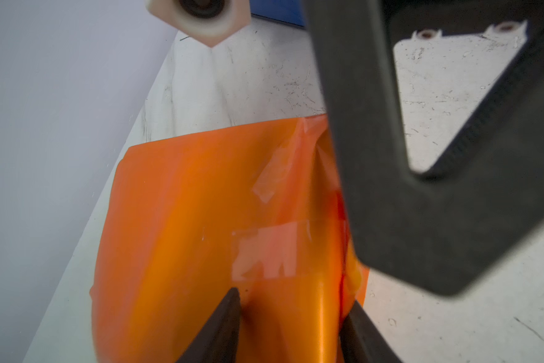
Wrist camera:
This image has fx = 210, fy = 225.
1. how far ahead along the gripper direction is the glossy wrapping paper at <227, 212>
34 mm
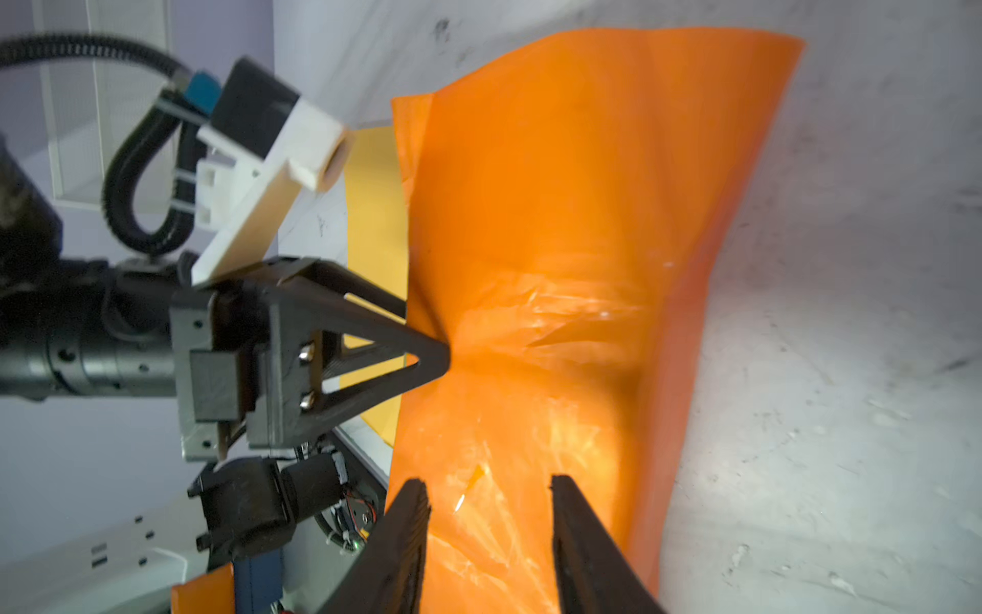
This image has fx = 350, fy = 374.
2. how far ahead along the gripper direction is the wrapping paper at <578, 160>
65 mm
